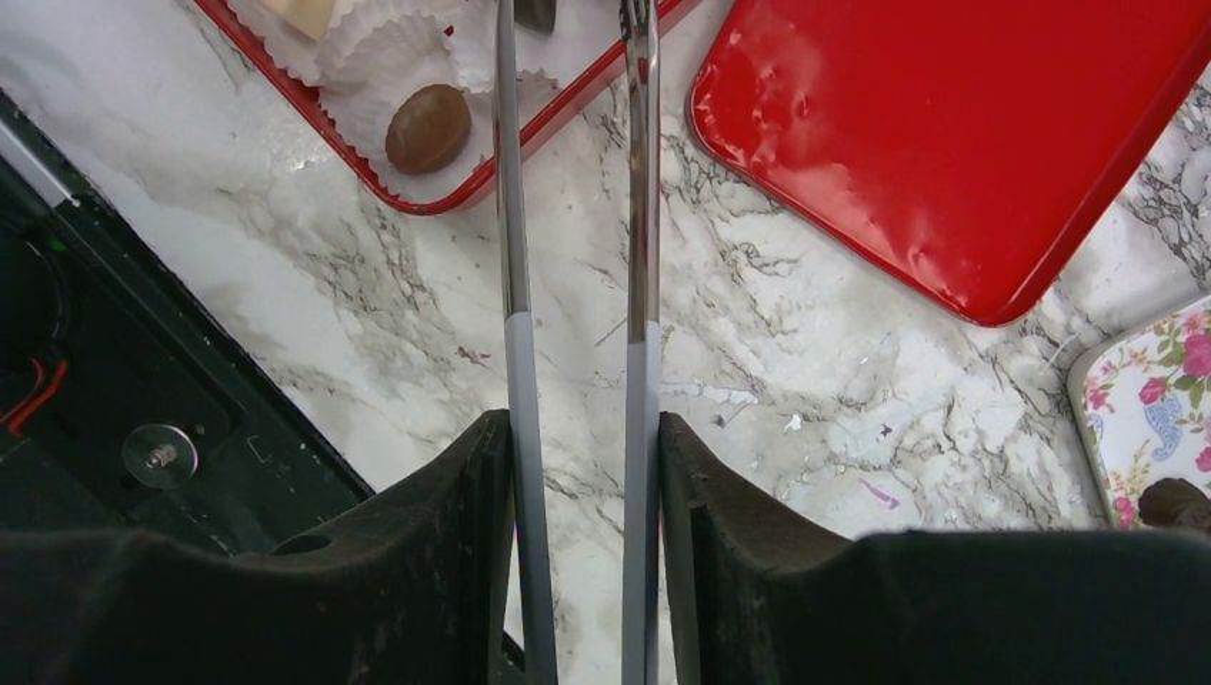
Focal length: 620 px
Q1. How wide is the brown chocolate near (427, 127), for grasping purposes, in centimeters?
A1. Somewhere near 3.1 cm.

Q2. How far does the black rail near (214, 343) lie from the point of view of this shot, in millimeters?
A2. Approximately 263 mm.

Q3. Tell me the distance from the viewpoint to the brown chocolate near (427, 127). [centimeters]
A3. Roughly 23.2 cm.

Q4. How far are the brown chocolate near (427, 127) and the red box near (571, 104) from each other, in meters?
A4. roughly 0.056 m

